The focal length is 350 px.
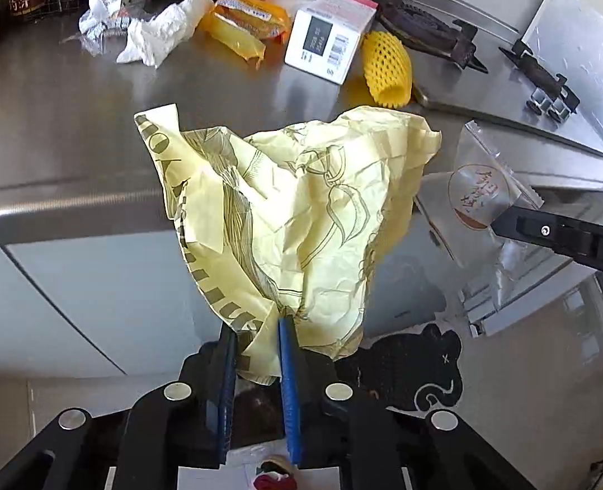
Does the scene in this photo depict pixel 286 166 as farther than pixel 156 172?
No

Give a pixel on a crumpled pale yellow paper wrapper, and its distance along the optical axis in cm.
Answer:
(293, 210), 11.5 cm

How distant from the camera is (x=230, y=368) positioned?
91 millimetres

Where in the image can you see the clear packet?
(480, 198)

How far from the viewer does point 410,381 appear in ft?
3.334

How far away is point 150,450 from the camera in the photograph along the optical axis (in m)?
0.055

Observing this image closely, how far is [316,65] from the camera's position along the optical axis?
0.923 ft

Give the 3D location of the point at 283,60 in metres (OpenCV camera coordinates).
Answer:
(-0.013, -0.176, 0.294)

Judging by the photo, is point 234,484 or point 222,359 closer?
point 222,359

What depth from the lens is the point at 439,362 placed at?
1078 mm

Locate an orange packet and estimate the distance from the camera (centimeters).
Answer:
[243, 19], 27.5 centimeters

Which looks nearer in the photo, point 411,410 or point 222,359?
point 222,359

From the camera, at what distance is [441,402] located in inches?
39.54

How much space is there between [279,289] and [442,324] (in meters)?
1.194

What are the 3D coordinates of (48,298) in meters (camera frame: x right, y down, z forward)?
(-0.271, 0.060, 0.296)

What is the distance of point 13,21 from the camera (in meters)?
0.237

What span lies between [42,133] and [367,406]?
247 millimetres

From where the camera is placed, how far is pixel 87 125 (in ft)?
0.631

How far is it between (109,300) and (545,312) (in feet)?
5.888

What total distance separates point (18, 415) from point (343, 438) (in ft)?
3.446
